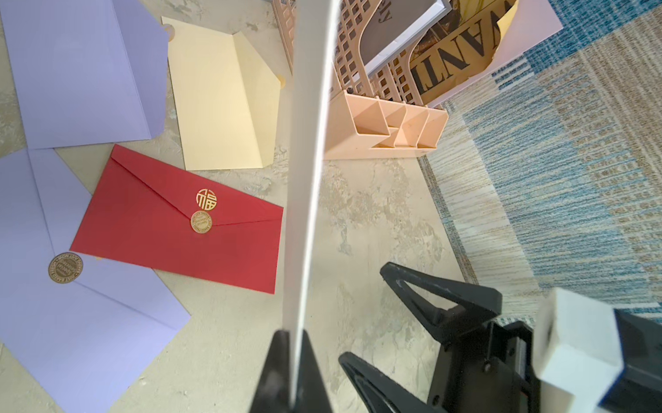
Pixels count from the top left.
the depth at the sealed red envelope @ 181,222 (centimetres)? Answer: 31.5 cm
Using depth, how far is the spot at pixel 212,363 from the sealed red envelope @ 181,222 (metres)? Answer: 0.141 m
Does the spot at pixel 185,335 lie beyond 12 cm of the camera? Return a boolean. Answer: True
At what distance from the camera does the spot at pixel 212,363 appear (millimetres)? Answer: 303 mm
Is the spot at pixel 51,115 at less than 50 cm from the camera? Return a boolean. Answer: True
